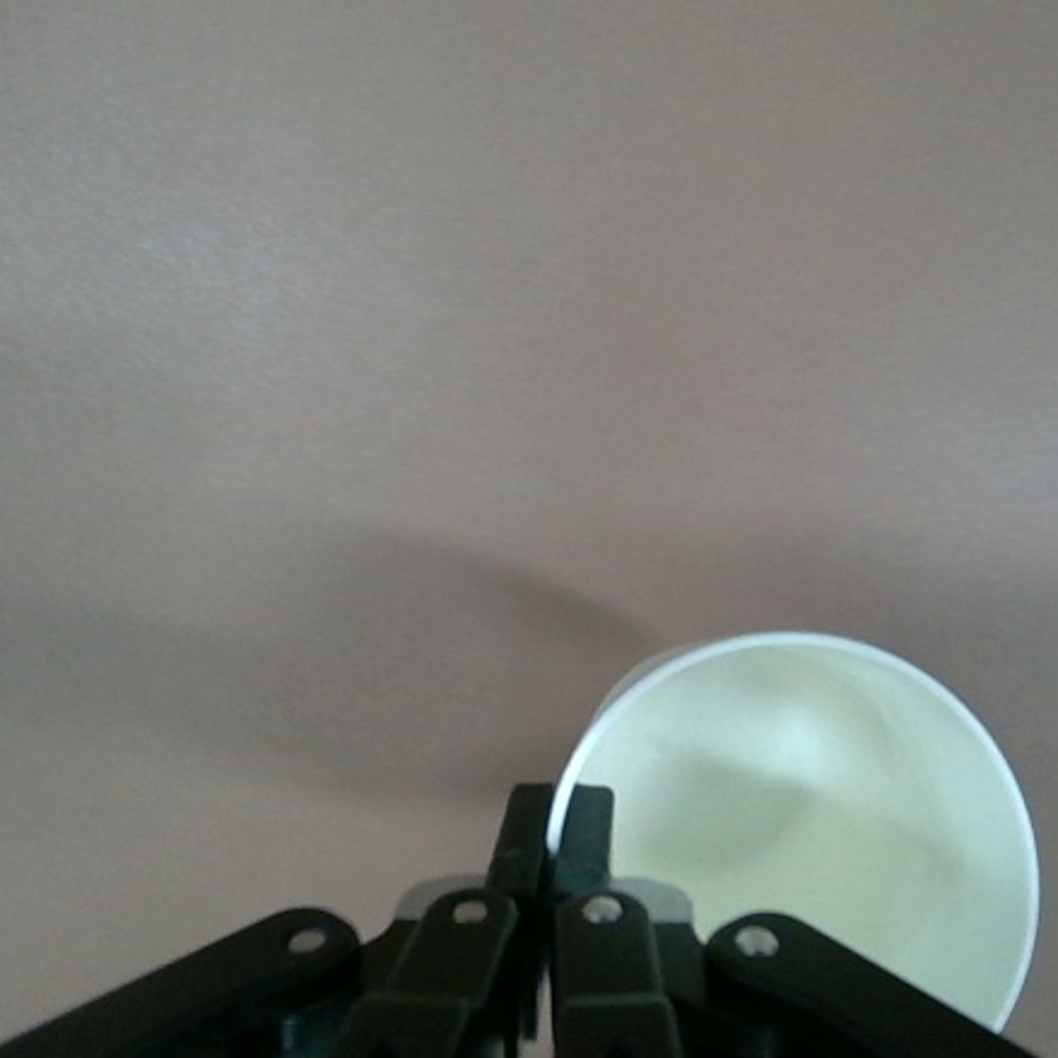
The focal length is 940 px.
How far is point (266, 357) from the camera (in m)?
0.25
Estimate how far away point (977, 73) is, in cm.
25.9
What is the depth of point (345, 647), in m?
0.26
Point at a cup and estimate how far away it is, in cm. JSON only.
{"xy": [794, 774], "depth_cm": 21.1}
